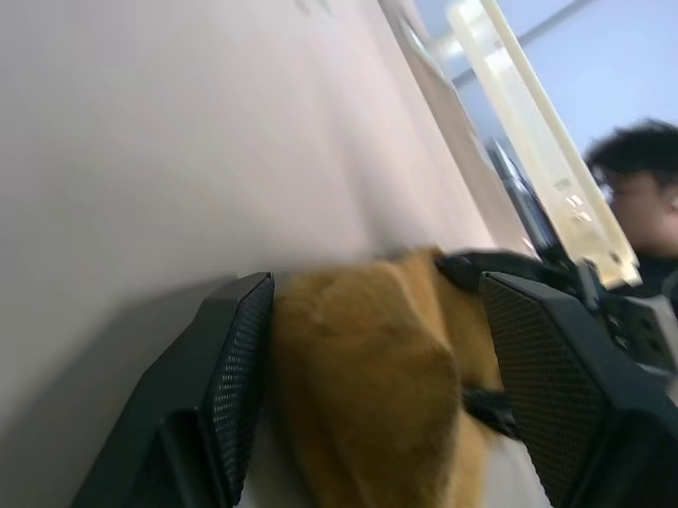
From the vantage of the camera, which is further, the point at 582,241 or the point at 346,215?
the point at 582,241

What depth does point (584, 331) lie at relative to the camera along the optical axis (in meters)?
0.069

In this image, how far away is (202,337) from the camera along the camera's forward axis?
73 mm

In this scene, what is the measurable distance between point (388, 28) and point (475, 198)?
0.221m

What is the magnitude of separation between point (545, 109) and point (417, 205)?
0.247 metres

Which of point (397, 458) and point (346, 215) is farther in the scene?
point (346, 215)

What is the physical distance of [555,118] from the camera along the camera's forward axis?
40.3 cm

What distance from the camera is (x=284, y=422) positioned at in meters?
0.094

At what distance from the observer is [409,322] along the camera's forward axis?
3.82 inches

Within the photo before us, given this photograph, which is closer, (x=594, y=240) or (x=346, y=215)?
(x=346, y=215)

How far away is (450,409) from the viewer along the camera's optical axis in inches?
3.38

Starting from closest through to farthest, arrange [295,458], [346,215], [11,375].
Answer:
1. [11,375]
2. [295,458]
3. [346,215]

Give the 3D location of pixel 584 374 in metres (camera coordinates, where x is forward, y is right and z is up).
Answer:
(0.063, 0.037, -0.018)

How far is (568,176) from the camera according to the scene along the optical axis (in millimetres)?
406

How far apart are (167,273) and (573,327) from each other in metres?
0.079

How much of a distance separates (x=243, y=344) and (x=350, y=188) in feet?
0.400

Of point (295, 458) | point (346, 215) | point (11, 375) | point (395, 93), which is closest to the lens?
point (11, 375)

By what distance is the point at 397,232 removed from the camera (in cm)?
21.4

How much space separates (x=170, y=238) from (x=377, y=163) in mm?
155

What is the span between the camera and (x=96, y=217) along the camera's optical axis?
3.27 inches

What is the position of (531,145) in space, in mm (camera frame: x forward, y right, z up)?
(428, 197, 114)

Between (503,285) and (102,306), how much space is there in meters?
0.082

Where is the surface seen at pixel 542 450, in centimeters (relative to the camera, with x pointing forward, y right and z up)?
(7.4, 3.6, -3.5)
